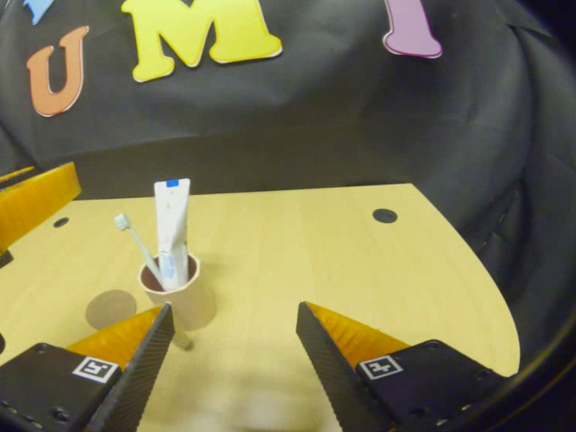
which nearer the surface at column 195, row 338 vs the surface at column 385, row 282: surface at column 195, row 338
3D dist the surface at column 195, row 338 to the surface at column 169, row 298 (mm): 85
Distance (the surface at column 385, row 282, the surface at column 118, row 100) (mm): 736
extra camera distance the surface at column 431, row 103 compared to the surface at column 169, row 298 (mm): 232
